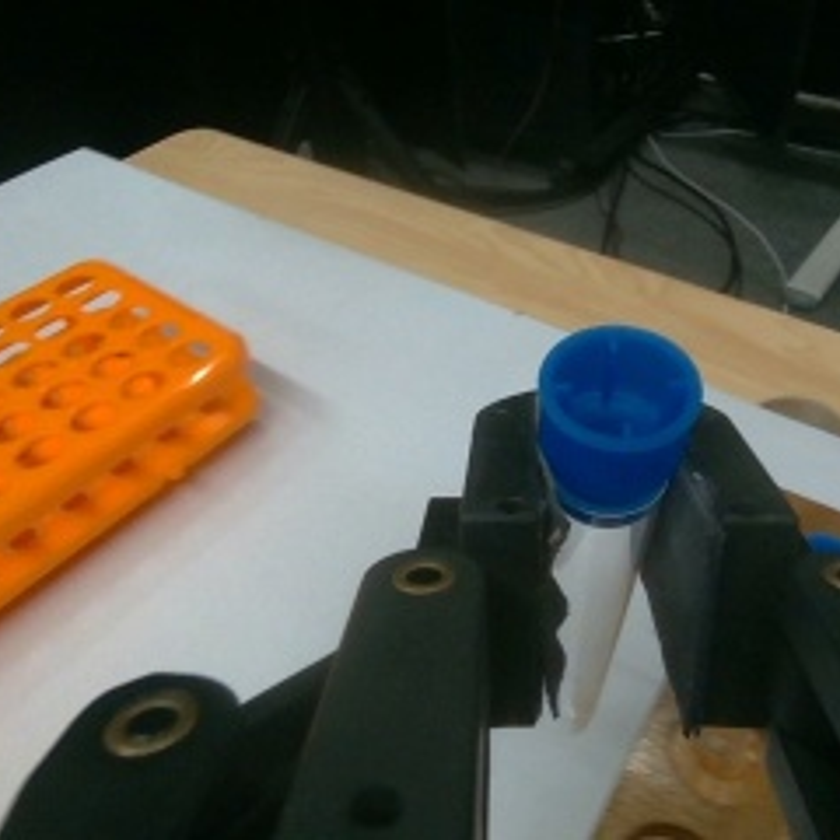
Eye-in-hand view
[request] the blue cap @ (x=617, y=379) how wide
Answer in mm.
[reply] Approximately 16 mm.
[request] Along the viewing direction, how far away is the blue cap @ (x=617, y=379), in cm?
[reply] About 8.4 cm.
